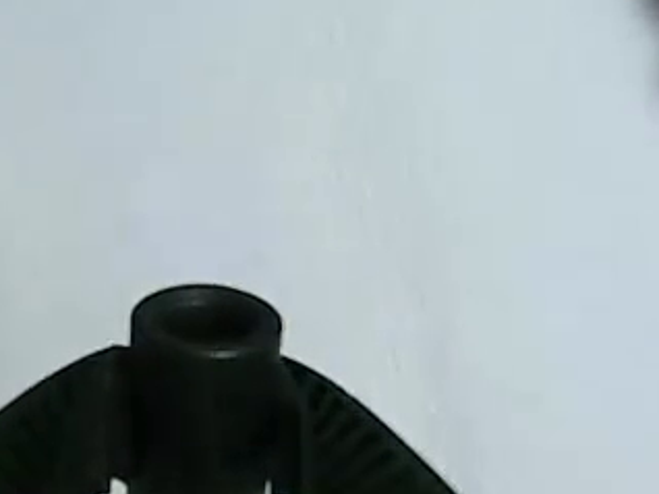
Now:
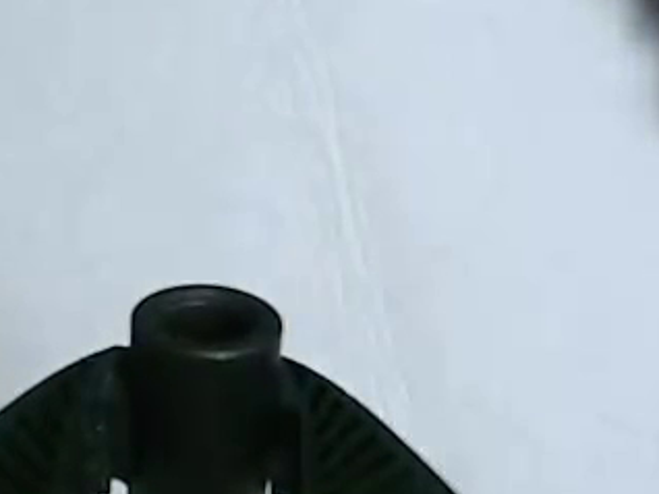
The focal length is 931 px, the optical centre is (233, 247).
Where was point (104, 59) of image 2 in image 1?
[150, 15]
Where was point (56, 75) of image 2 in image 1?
[105, 28]
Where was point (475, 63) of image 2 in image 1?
[498, 34]
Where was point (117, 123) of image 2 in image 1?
[160, 75]
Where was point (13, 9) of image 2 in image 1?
out of view
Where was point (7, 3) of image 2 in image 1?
out of view
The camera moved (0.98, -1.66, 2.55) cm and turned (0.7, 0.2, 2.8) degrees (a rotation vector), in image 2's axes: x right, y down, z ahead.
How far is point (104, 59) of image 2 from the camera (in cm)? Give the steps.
Same point in image 1: (150, 15)
Lens distortion: small
Without the rotation = (150, 15) rotated by (-0.7, -0.2, -2.8) degrees = (136, 31)
Shift in x = 136 - 104 = 32 px
Pixels from centre = 136 - 233 = -97 px
Depth = (focal length * move right - pixels from centre * move ahead) / shift = (931 * 0.98 - (-97) * 2.55) / 32 = (912.38 - (-247.35)) / 32 = 1159.73 / 32 = 36.2 cm
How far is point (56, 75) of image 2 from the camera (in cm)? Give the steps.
Same point in image 1: (105, 28)
Lens distortion: small
Without the rotation = (105, 28) rotated by (-0.7, -0.2, -2.8) degrees = (92, 46)
Shift in x = 92 - 56 = 36 px
Pixels from centre = 92 - 233 = -141 px
Depth = (focal length * move right - pixels from centre * move ahead) / shift = (931 * 0.98 - (-141) * 2.55) / 36 = (912.38 - (-359.55)) / 36 = 1271.93 / 36 = 35.3 cm
